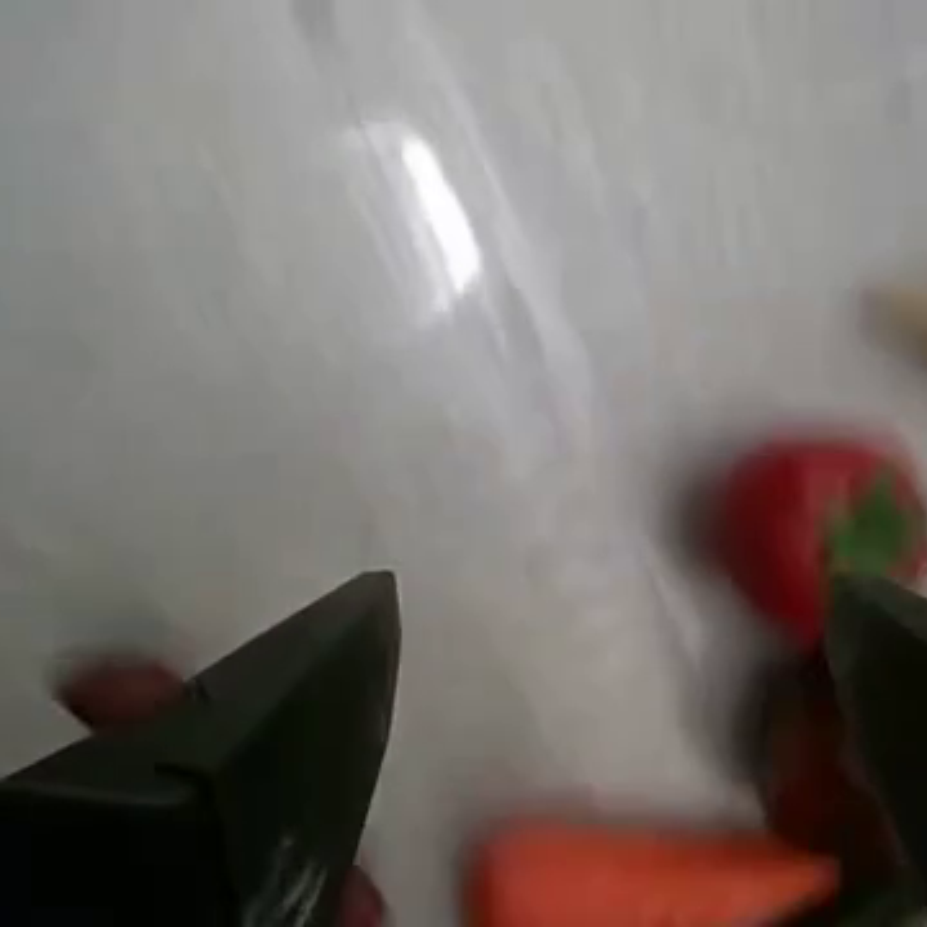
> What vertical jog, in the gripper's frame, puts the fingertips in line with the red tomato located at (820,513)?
0.044 metres down
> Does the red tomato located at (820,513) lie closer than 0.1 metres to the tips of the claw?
No
